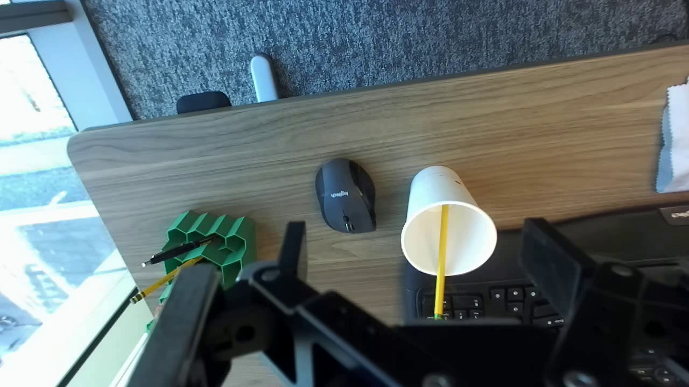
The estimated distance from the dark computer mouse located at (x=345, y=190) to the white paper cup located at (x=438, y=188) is 4 inches.
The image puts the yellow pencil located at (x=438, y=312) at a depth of 18 inches.
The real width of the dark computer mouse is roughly 3 inches.
